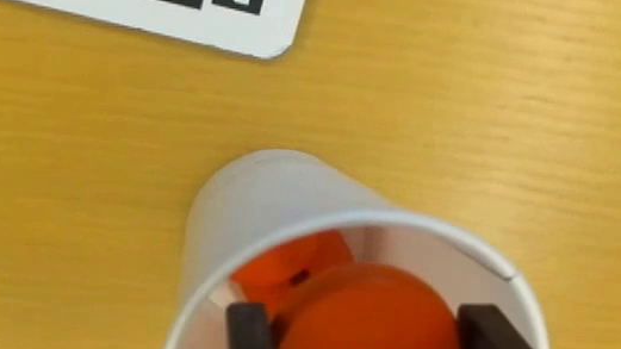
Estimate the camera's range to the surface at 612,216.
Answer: 0.320 m
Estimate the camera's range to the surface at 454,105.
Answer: 0.296 m
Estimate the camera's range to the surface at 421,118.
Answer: 0.295 m
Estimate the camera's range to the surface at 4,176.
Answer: 0.271 m
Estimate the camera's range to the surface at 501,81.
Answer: 0.297 m
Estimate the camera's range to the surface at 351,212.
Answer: 0.180 m
